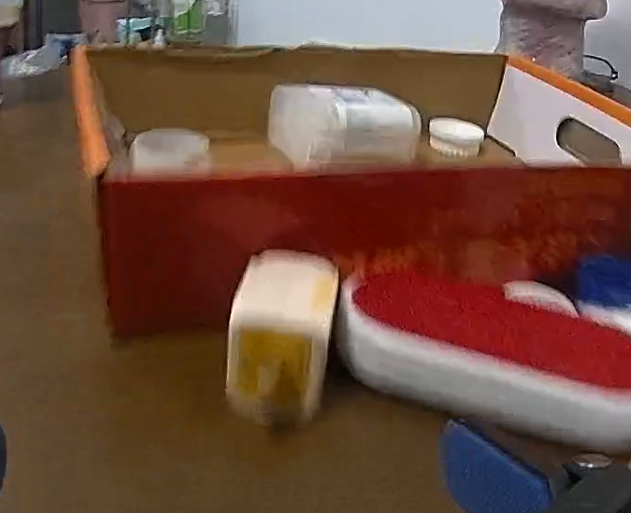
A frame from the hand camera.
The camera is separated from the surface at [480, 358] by 24 cm.
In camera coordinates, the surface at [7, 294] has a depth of 28 cm.
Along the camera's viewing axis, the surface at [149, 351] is 26 cm out.
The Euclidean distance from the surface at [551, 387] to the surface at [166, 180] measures 15 cm.
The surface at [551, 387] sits 23 cm from the camera.
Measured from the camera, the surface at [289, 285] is 24 cm away.
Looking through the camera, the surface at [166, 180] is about 24 cm away.
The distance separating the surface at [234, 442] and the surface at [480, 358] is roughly 9 cm.
